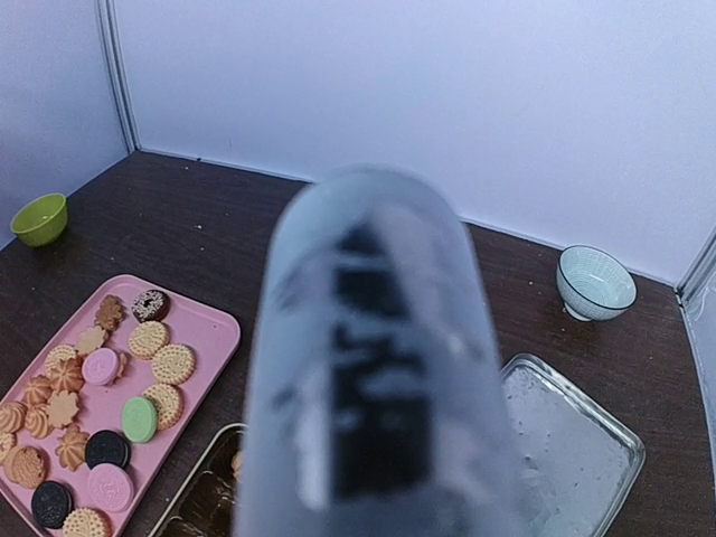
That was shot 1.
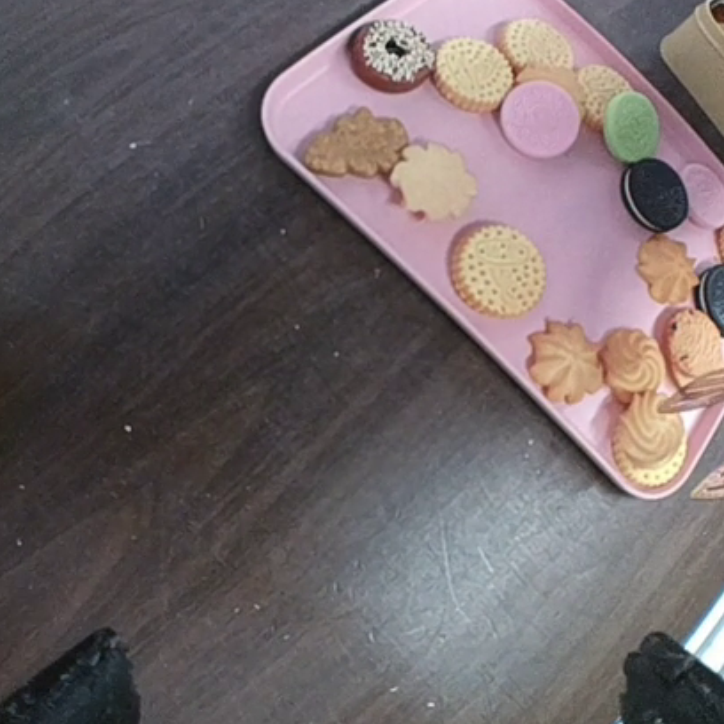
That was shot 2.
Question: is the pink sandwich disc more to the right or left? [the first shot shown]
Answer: Left

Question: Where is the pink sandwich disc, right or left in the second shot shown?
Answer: Right

